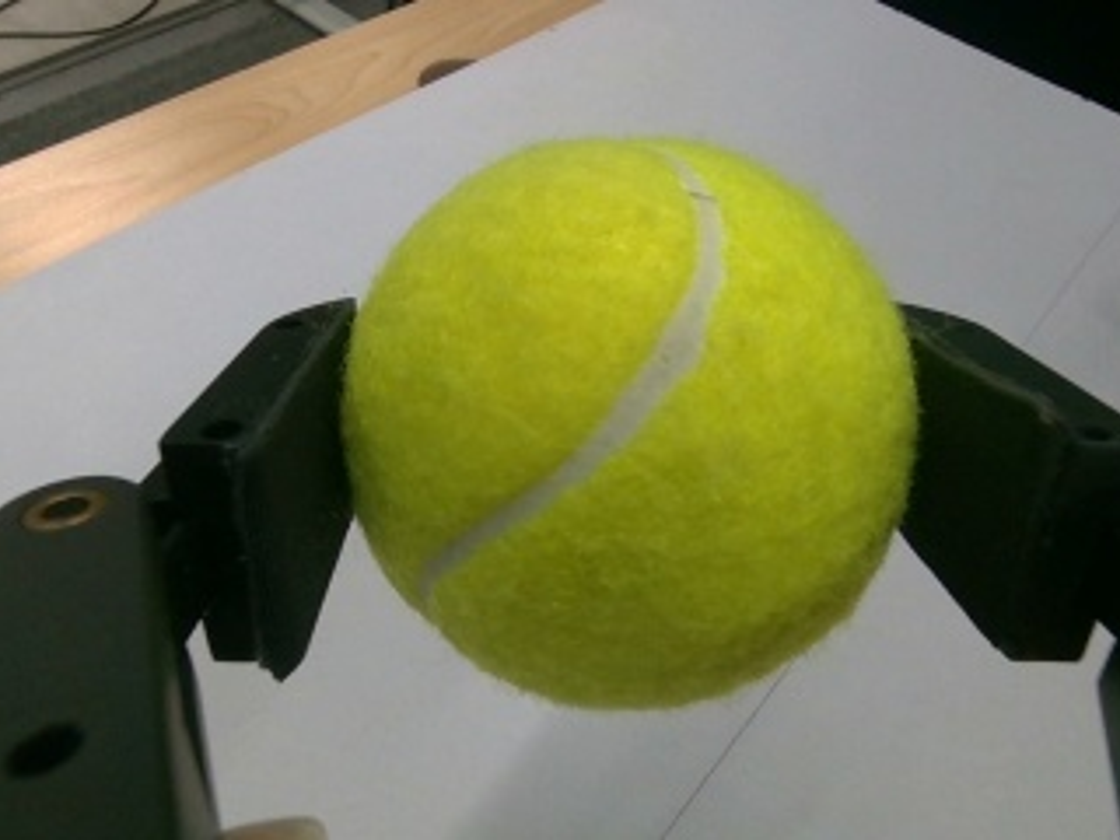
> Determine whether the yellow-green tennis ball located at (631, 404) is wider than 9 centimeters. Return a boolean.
false
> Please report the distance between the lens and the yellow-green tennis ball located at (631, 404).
The range from the camera to the yellow-green tennis ball located at (631, 404) is 2.9 inches.
